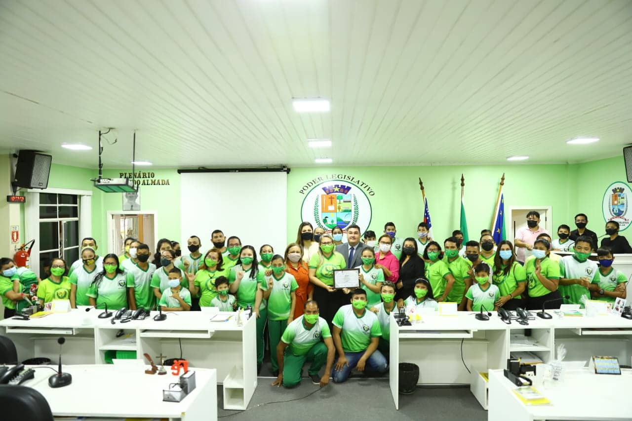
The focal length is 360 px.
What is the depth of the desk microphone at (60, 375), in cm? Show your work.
Edges: (60, 337), (60, 387)
True size parallel to the image plane ≈ 38.0 cm
Apparent size = 387 − 337 = 50 px
Depth = focal length × true size ÷ apparent size = 360 × 38.0 ÷ 50 = 273.6 cm
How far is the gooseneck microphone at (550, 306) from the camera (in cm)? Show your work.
Edges: (537, 315), (561, 297)
True size parallel to the image plane ≈ 32.9 cm
Apparent size = √((561 − 537)² + (315 − 297)²) = 30 px
Depth = focal length × true size ÷ apparent size = 360 × 32.9 ÷ 30 = 394.8 cm
